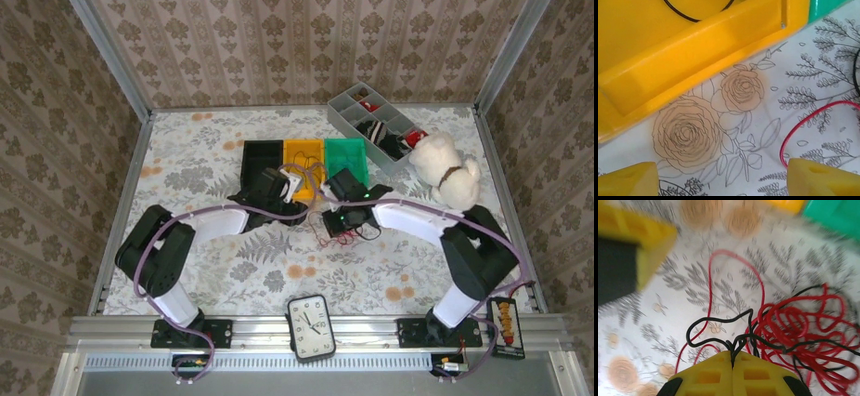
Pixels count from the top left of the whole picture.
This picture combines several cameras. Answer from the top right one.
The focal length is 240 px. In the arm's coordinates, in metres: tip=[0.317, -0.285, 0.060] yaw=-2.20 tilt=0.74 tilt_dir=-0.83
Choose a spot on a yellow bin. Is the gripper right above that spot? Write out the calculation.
Yellow bin: at (702, 52)
Where the gripper would land: (708, 165)
Offset right in the image ≈ -0.007 m
Offset up in the image ≈ 0.051 m
Image right, in the arm's axes = (cos(yaw), sin(yaw)) = (cos(-2.20), sin(-2.20)) = (-0.589, -0.808)
Image up, in the arm's axes = (-sin(yaw), cos(yaw)) = (0.808, -0.589)
Move = offset right * image right + offset up * image up = -0.007 * (-0.589, -0.808) + 0.051 * (0.808, -0.589) = (0.045, -0.024) m
Goal = tip + move = (0.317, -0.285) + (0.045, -0.024) = (0.362, -0.309) m
Length of the move = sqrt(0.045^2 + (-0.024)^2) = 0.051 m
Lined up (within 0.02 m)? 0.051 >= 0.02, so no
